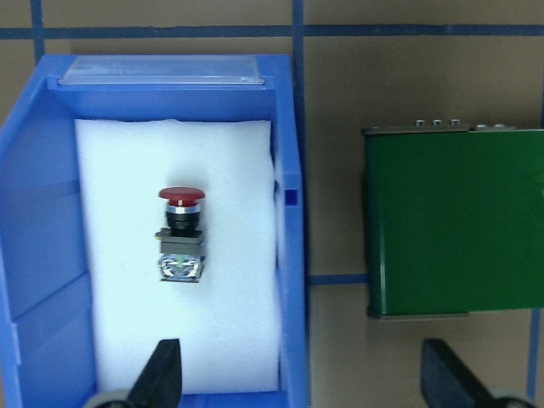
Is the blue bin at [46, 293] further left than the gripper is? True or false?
true
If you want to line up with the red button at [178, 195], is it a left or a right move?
The red button at [178, 195]? left.
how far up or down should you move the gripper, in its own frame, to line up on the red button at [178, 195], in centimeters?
The gripper should go 4.7 cm up.
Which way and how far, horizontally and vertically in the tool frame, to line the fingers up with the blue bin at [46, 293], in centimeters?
It's 18.7 cm left and 2.5 cm down.
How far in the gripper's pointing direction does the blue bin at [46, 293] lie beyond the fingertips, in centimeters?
Something like 13.5 cm.
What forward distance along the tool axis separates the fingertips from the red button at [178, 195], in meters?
About 0.166 m.
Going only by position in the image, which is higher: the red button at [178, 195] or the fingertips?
In the image, the red button at [178, 195] appears higher than the fingertips.
